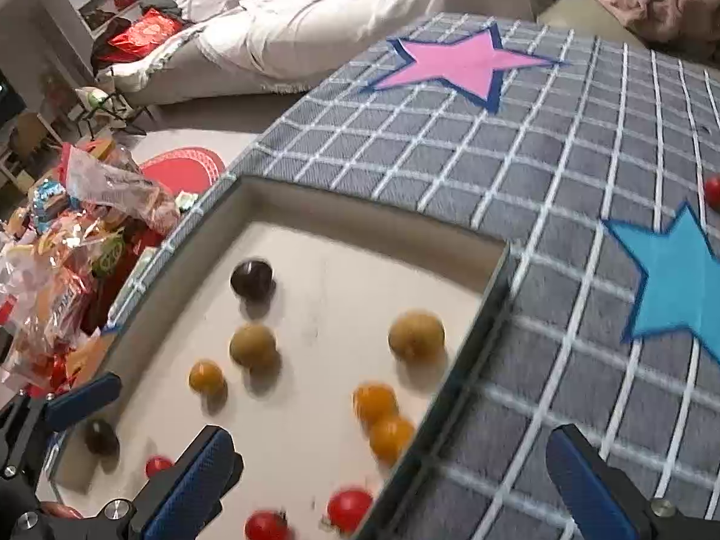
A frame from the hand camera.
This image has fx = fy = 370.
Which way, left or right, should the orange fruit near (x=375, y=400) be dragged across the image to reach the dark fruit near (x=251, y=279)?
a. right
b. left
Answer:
b
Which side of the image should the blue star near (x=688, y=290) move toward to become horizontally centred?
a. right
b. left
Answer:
b
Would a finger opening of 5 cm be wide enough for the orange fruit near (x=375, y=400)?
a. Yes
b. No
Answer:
a
